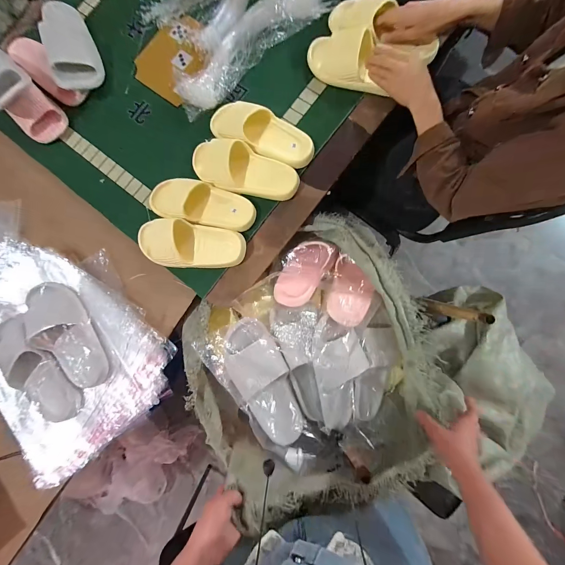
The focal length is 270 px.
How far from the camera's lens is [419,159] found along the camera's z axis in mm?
558

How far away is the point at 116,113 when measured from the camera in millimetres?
636

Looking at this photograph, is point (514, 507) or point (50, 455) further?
point (514, 507)

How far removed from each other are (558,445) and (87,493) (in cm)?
197.4

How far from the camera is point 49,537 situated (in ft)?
4.20

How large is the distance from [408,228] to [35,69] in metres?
1.05

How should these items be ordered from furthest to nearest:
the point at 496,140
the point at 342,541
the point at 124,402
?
the point at 124,402 > the point at 496,140 > the point at 342,541

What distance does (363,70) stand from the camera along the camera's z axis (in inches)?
22.69

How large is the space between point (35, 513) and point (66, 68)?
3.292ft

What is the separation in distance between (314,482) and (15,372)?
639 mm

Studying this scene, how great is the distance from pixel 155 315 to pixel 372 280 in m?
0.49

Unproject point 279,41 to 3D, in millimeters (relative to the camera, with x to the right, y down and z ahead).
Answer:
(-8, -578, 625)

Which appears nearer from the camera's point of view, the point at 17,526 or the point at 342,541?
the point at 342,541

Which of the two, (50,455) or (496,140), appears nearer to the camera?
(496,140)

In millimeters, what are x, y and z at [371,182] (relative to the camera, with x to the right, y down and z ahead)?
(266, -303, 815)

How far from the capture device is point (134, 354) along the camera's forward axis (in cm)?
56.6

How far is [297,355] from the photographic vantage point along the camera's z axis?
0.56 meters

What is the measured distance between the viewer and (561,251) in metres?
1.21

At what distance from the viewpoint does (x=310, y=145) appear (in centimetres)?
58.7

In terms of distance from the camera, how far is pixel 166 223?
543mm

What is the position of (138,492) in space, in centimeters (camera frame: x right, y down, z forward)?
(-62.4, 90.1, 117.2)

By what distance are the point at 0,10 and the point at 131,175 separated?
1.64 m

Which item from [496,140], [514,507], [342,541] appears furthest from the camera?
[514,507]
